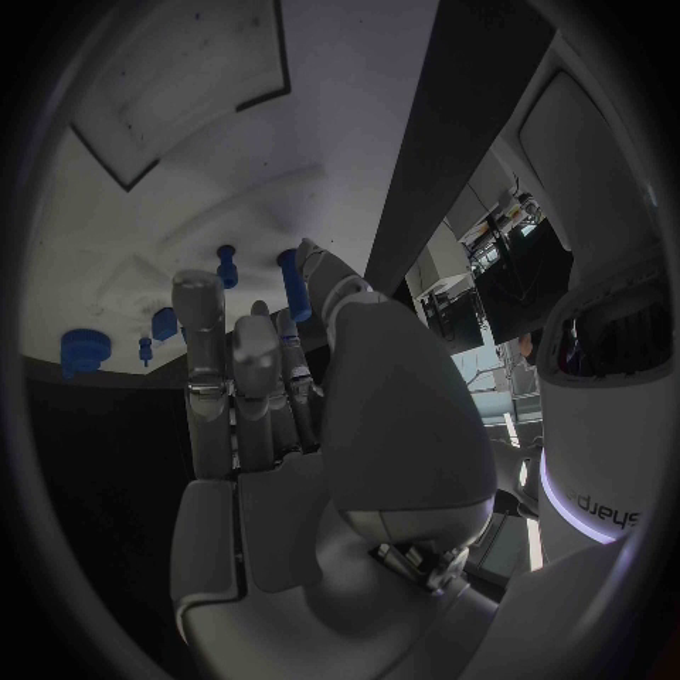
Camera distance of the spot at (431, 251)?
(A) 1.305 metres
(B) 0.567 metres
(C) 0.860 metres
(A)
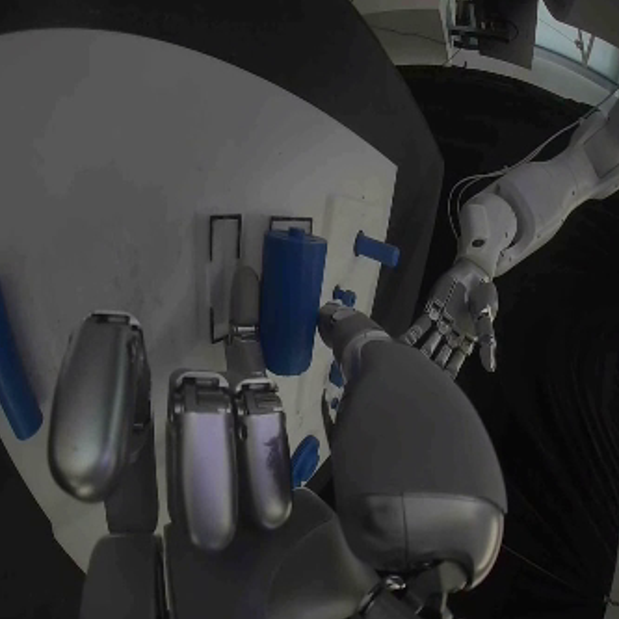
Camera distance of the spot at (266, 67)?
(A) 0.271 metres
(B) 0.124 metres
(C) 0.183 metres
(B)
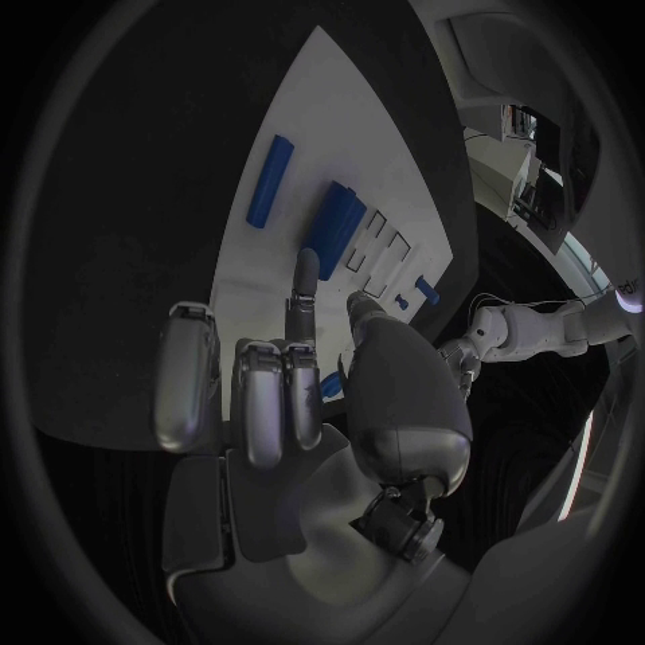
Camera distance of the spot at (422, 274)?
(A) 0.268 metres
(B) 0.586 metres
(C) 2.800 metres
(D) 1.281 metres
(A)
